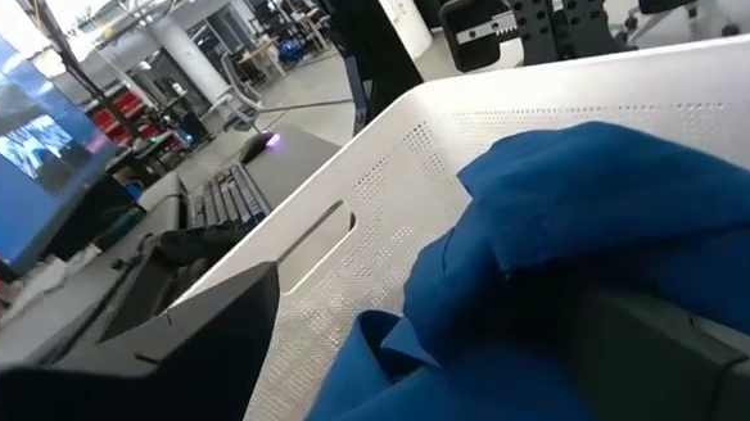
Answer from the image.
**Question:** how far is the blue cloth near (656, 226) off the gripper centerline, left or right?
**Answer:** I'd say 4.7 centimeters right.

